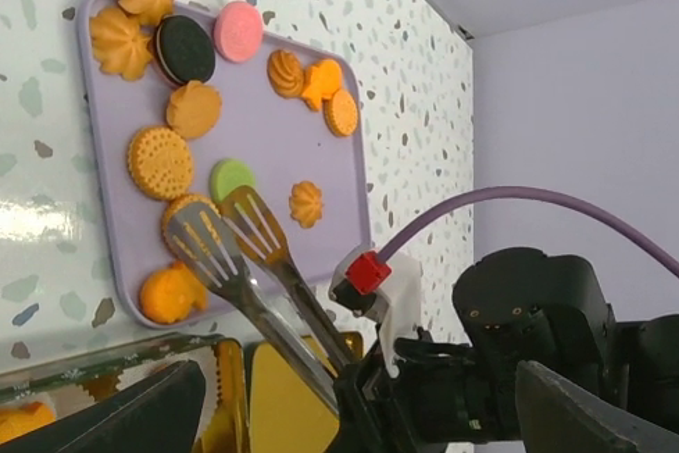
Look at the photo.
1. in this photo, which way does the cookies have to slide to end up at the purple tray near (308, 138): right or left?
right
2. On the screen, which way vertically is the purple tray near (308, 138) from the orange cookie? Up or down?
up
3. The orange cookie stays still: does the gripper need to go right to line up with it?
No.
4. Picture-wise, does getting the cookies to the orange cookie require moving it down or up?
down
